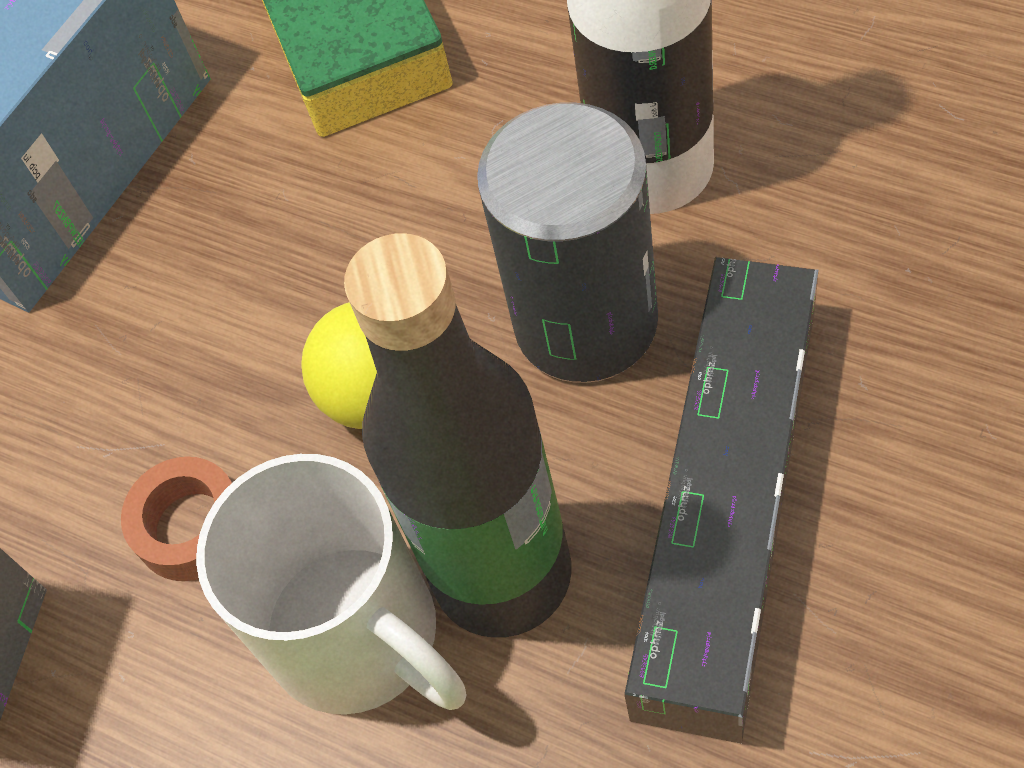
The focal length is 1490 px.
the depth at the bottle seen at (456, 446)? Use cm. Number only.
48.3
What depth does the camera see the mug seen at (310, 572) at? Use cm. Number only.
63.9
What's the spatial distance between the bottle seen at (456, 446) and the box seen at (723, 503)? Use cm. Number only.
15.3
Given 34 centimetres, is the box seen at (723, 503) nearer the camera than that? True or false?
False.
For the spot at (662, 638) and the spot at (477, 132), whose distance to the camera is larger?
spot at (477, 132)
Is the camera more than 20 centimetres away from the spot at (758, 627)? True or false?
True.
